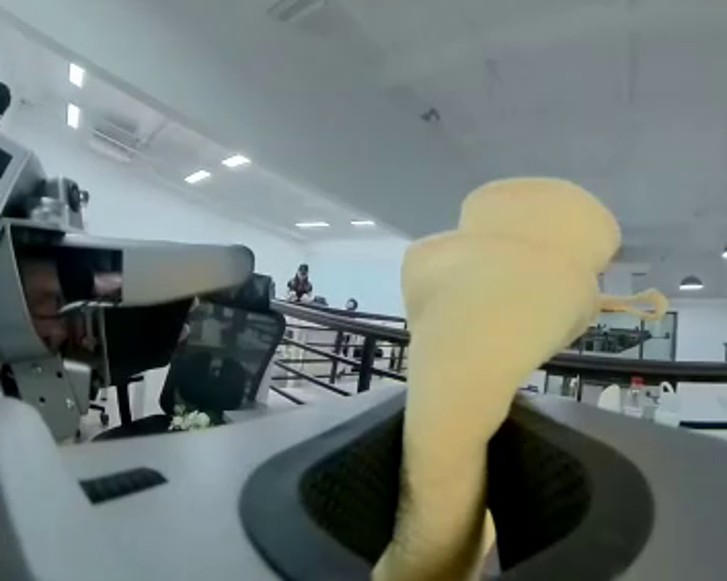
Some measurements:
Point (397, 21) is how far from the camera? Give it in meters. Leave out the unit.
2.133
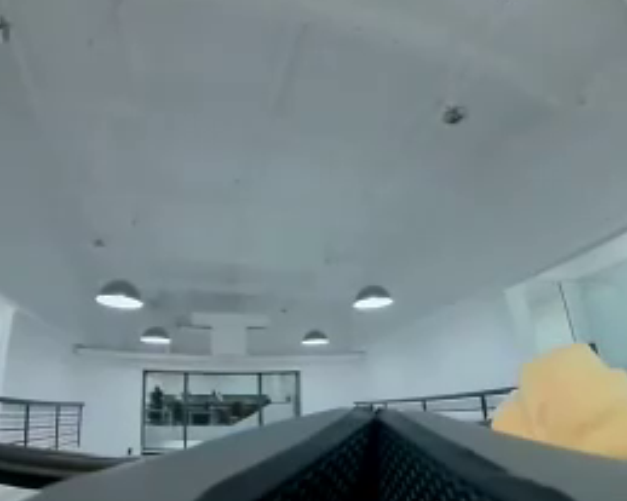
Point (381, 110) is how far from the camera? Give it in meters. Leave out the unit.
3.140
